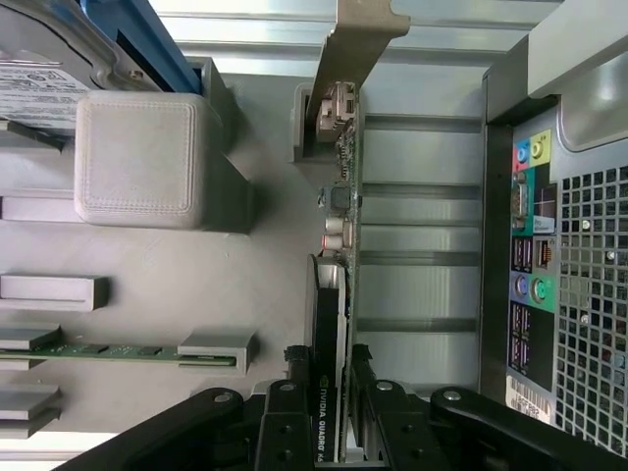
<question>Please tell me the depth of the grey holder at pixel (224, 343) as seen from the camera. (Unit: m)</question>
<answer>It's about 0.203 m away.</answer>
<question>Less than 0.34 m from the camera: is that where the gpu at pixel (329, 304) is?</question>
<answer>yes</answer>
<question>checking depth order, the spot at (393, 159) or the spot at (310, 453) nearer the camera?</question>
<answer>The spot at (310, 453) is closest.</answer>
